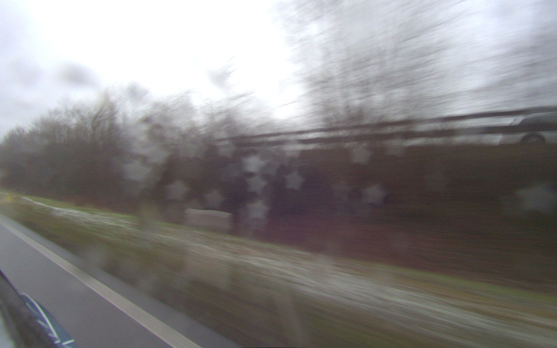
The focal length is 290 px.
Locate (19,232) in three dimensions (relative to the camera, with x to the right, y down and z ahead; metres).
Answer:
(-7.26, 1.65, 8.25)

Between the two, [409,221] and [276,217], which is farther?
[276,217]

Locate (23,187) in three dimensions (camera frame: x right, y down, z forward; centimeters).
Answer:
(-3771, 213, 4346)

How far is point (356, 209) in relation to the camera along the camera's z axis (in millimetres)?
8904

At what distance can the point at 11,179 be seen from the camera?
49237 millimetres

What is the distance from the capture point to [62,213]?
12.6 metres

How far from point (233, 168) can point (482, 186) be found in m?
8.31

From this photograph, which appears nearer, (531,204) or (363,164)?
(531,204)

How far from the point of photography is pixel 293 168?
1175 centimetres

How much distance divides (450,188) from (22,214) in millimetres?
16275

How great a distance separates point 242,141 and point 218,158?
152cm

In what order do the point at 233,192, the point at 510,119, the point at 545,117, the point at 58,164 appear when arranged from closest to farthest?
the point at 510,119 → the point at 545,117 → the point at 233,192 → the point at 58,164

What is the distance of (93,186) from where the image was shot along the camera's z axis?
77.0ft

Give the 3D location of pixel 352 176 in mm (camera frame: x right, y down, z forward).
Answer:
(2300, 95, 8541)

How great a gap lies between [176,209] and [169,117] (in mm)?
5292

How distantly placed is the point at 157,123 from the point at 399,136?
44.4 ft

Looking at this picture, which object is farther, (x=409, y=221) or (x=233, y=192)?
(x=233, y=192)

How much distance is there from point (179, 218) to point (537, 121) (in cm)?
1259

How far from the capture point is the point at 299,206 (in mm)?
10069

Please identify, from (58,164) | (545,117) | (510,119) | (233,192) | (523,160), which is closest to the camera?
(510,119)

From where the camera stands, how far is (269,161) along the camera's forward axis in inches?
429

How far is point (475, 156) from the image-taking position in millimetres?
7110

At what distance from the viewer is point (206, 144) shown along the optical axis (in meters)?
13.1
